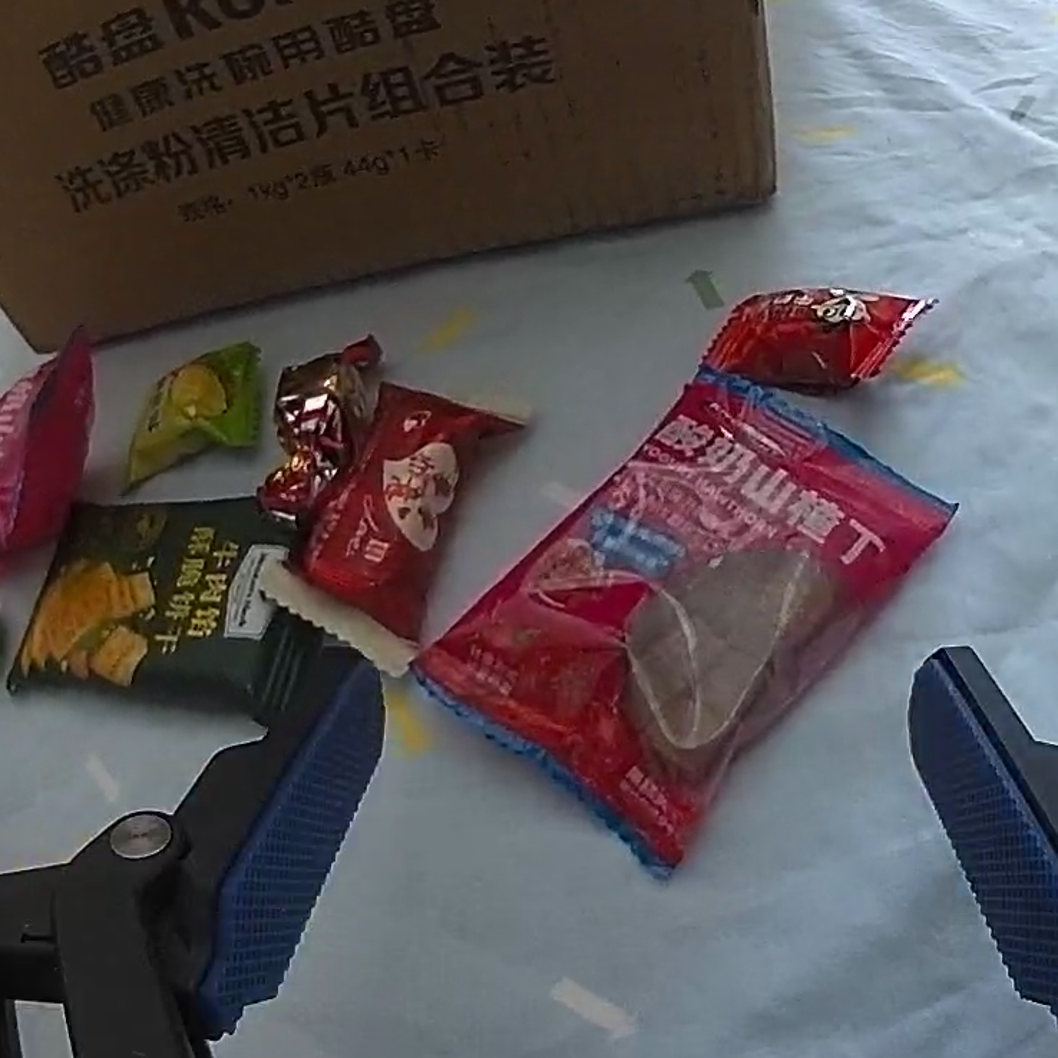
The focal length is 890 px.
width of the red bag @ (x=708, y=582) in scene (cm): 4.8
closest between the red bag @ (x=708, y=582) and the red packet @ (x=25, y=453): red bag
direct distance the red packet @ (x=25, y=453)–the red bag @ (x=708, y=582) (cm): 15.0
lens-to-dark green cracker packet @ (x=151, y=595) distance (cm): 16.1
